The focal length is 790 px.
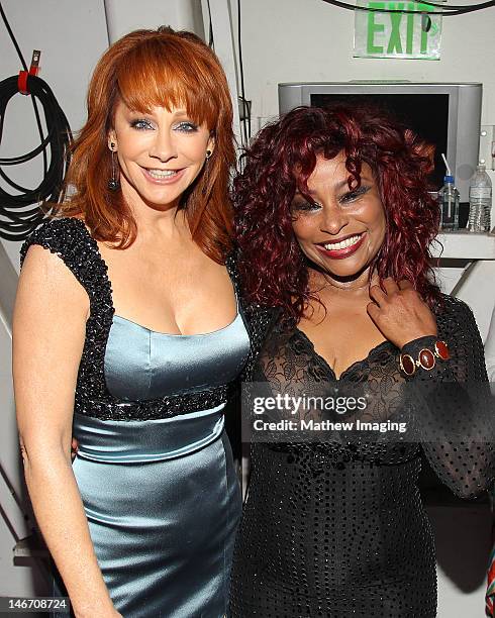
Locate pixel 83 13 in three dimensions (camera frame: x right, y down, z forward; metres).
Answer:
(-0.65, -1.17, 3.14)

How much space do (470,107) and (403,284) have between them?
1286 millimetres

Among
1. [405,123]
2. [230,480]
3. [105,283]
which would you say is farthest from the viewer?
[405,123]

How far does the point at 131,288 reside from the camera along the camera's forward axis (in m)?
1.56

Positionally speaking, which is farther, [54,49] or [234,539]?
[54,49]

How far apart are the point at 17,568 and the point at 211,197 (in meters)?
2.25

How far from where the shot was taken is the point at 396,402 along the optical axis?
1621mm

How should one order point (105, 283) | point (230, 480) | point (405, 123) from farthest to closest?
point (405, 123), point (230, 480), point (105, 283)

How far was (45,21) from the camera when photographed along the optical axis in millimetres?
3174

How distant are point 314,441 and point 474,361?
0.36m

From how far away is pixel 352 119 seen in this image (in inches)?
63.7

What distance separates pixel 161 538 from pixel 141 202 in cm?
71

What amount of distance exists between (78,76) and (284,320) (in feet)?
6.29

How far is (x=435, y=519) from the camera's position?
296 cm

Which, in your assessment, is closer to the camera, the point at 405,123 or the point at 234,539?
the point at 234,539

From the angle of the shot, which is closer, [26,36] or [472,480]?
[472,480]

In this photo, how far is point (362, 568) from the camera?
1.58 meters

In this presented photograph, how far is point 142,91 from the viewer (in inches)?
58.0

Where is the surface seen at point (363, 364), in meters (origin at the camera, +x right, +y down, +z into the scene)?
(0.24, 0.11, 1.62)

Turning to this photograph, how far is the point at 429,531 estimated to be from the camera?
1.68m

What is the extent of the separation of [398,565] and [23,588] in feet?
7.42

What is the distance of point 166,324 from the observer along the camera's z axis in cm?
159

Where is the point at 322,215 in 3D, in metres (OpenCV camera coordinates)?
(0.15, -0.19, 1.62)
